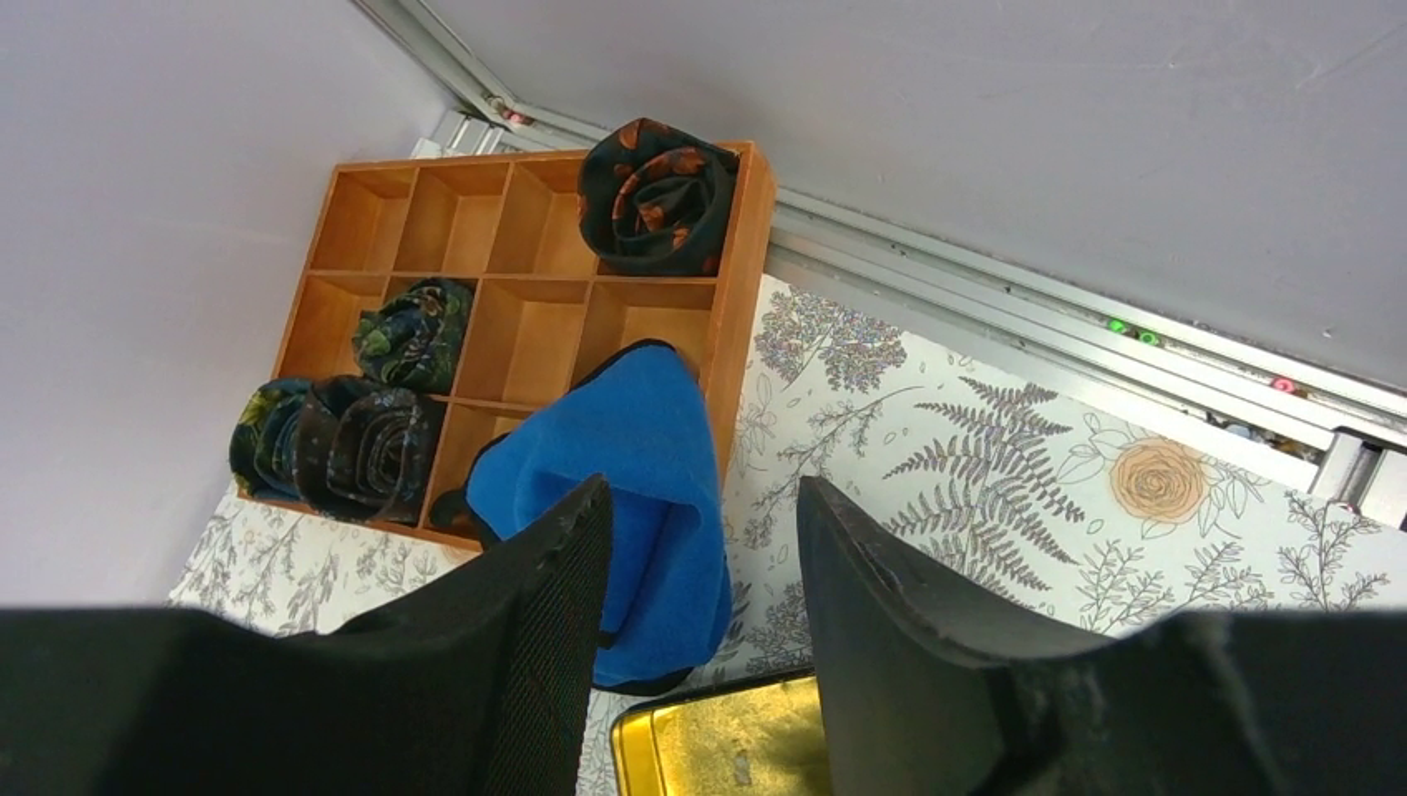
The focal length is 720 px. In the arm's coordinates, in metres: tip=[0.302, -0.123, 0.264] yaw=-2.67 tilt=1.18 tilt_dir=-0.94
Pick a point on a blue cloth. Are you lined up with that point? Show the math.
Blue cloth: at (623, 430)
Where the gripper would land if lowered vertically: (890, 562)
Offset right in the picture: about -0.104 m
Offset up in the picture: about 0.059 m
Picture right, in the arm's axes = (cos(yaw), sin(yaw)) = (cos(-2.67), sin(-2.67)) = (-0.891, -0.454)
Picture up, in the arm's axes = (-sin(yaw), cos(yaw)) = (0.454, -0.891)
Move = offset right * picture right + offset up * picture up = -0.104 * (-0.891, -0.454) + 0.059 * (0.454, -0.891) = (0.119, -0.005) m
Target = tip + move = (0.302, -0.123) + (0.119, -0.005) = (0.421, -0.128) m
Distance to move = sqrt(0.119^2 + (-0.005)^2) = 0.119 m
Lined up (within 0.02 m)? 0.119 >= 0.02, so no
